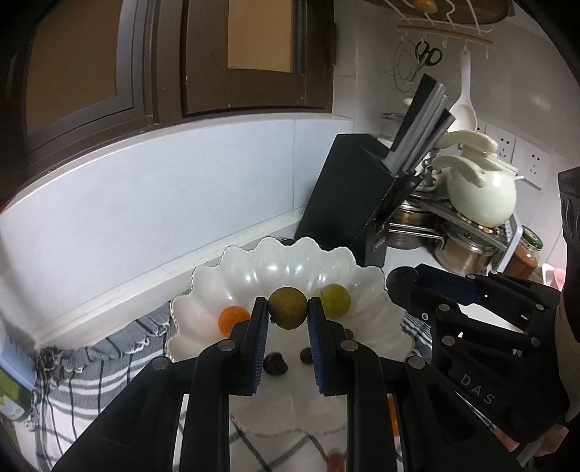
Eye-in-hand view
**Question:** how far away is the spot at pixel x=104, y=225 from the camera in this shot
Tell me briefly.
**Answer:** 0.218 m, roughly.

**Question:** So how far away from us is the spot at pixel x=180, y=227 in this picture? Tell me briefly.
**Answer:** Estimated at 0.305 m.

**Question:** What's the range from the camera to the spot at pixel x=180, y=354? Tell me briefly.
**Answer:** Around 0.195 m.

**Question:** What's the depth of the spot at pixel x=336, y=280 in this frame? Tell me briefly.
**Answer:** 0.328 m or so.

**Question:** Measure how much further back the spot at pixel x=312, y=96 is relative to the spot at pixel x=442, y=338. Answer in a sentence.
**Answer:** Depth difference is 0.337 m.

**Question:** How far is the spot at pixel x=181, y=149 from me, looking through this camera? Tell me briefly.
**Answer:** Roughly 0.250 m from the viewpoint.

